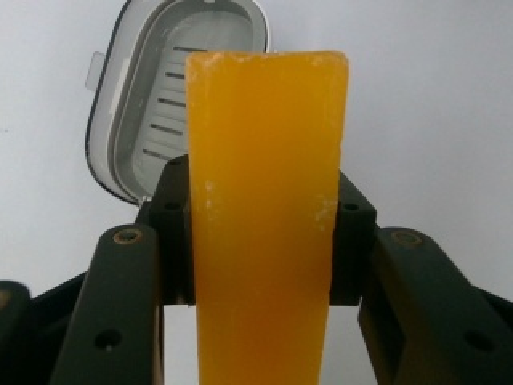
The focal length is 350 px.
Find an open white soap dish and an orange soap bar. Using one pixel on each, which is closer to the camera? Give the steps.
Open white soap dish: pixel (161, 103), depth ≈ 21.6 cm
Orange soap bar: pixel (262, 217), depth ≈ 7.8 cm
Compare the depths: 7.8 < 21.6
Answer: orange soap bar
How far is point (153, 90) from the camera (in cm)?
21.9
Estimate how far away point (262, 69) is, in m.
0.07
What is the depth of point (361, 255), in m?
0.08
